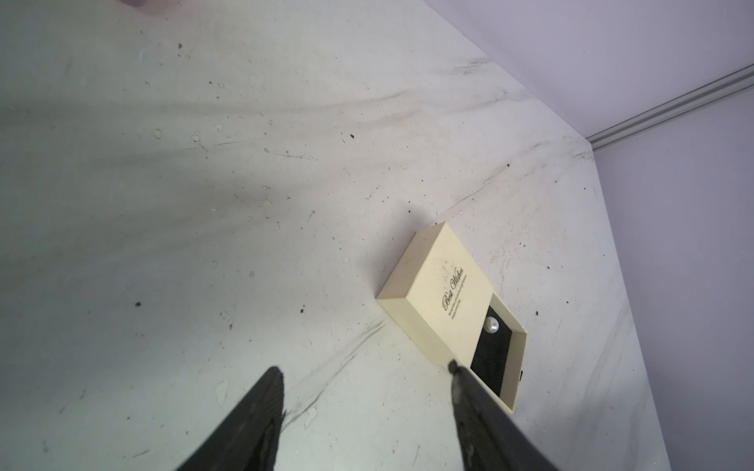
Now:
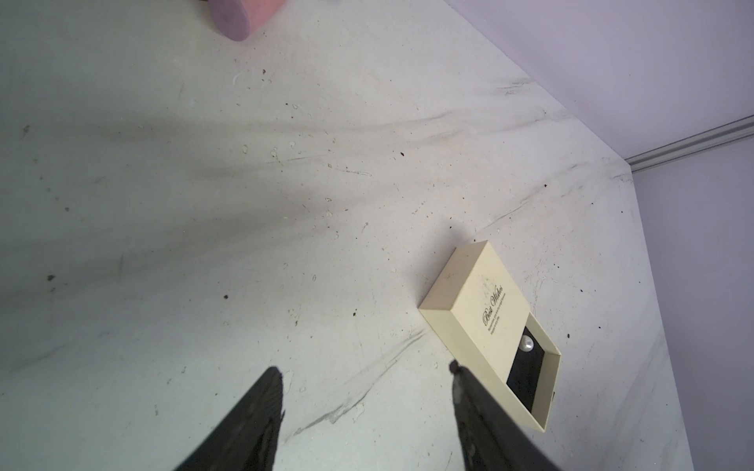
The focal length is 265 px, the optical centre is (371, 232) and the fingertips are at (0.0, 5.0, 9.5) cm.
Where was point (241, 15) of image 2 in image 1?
out of view
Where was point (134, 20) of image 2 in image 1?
out of view
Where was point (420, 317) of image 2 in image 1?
[378, 308]
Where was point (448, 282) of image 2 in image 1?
[406, 268]
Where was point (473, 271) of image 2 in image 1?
[429, 254]
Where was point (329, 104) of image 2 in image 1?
[263, 82]
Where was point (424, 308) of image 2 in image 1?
[382, 298]
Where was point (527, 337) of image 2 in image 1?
[493, 318]
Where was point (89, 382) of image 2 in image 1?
out of view
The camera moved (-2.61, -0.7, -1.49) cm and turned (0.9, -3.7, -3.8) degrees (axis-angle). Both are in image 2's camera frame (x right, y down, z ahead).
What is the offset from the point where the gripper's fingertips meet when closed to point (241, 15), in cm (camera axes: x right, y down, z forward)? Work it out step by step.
Match in image 1: out of view, so can't triangulate
Estimated depth: about 15.8 cm
Right of the camera: about -7.8 cm
Down from the camera: about -12.1 cm
From the fingertips = (right, down, depth) - fingertips = (-7.8, -12.1, 15.8) - (0.0, 5.0, 9.5) = (-7.8, -17.1, 6.3) cm
Between the fingers? no
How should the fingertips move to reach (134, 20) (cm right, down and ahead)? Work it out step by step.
Match in image 1: out of view, so can't triangulate
Estimated depth: about 16.0 cm
Right of the camera: about -14.3 cm
Down from the camera: about -12.0 cm
From the fingertips = (right, down, depth) - fingertips = (-14.3, -12.0, 16.0) - (0.0, 5.0, 9.5) = (-14.3, -17.0, 6.5) cm
Between the fingers? no
